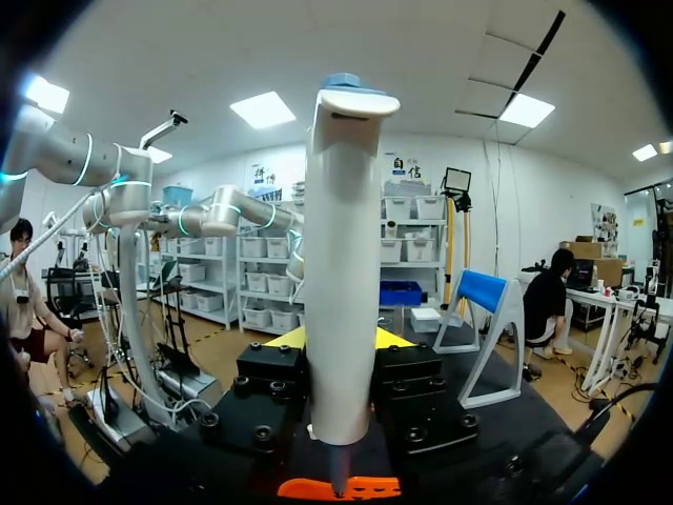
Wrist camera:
- What's the as-the-crow-flies distance from point (486, 168) to point (269, 108) in feet?
- They're about 9.2 feet apart.
- What's the as-the-crow-flies distance from point (527, 225) to point (494, 265) in feet?
- They're about 2.6 feet apart.
- What's the as-the-crow-flies distance from point (160, 323) to point (216, 204) in feet?
- They're about 9.4 feet apart.
- How far off is point (527, 225) from whoever took this picture in feet?
- The depth is 7.4 feet.
